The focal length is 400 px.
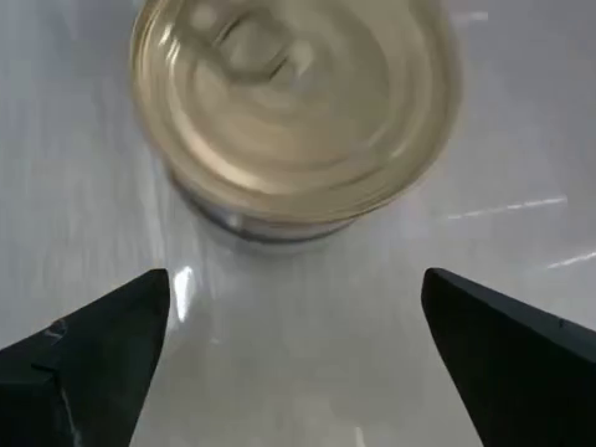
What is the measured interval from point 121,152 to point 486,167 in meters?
0.17

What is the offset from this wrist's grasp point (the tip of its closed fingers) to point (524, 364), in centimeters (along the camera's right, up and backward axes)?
(3.8, -0.7, 3.4)

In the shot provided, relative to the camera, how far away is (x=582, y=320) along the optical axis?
0.18m

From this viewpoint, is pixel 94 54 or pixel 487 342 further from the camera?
pixel 94 54

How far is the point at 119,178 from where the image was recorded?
17.0cm

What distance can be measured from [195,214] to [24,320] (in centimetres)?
7.9

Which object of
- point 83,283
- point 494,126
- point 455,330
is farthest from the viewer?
point 494,126

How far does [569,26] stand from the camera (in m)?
0.22

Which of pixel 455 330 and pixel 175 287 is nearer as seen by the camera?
pixel 455 330

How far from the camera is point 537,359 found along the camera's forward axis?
0.238ft

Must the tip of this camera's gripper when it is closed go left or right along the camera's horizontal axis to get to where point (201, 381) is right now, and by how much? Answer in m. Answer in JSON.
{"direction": "left", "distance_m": 0.040}

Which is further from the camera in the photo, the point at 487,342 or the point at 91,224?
the point at 91,224

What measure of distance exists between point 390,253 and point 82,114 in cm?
14.8

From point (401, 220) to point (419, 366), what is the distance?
0.200 ft

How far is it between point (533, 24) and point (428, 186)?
0.363 ft

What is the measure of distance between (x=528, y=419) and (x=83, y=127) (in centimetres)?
18.4

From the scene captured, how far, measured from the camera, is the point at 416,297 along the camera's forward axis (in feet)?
0.57

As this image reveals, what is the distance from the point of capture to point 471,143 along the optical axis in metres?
0.20

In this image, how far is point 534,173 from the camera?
19.5 centimetres

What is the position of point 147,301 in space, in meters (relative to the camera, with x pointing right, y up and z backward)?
(-0.033, -0.017, -0.087)

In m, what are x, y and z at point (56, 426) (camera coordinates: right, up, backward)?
(-0.035, -0.029, -0.055)

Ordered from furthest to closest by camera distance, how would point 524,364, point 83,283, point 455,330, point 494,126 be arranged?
1. point 494,126
2. point 83,283
3. point 455,330
4. point 524,364

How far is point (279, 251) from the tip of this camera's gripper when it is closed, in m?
0.06

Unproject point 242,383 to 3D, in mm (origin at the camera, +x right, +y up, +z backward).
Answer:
(-22, -62, -156)

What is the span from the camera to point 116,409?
2.88 inches

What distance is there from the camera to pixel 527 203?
191mm

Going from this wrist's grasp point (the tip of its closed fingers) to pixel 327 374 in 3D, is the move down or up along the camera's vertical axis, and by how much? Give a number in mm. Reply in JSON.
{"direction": "down", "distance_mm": 41}
